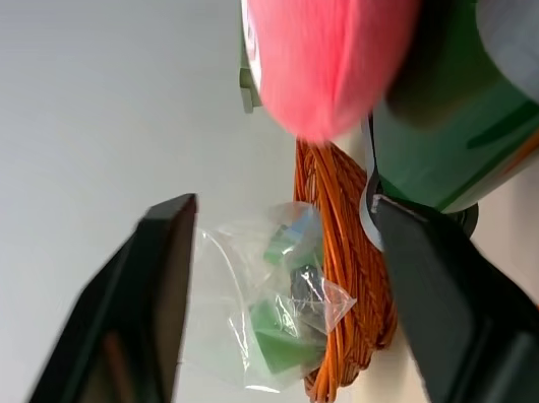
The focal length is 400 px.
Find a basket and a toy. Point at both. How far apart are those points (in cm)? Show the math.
Basket: at (338, 233), depth ≈ 29.9 cm
Toy: at (327, 29), depth ≈ 8.8 cm
Gap across the image ≈ 8.7 cm
Depth gap = 29.9 - 8.8 = 21.1 cm
Total distance = √(gap across the image² + depth gap²) = √(8.7² + 21.1²) = 22.8 cm
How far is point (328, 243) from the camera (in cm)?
29.5
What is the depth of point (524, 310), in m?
0.07
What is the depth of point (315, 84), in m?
0.10
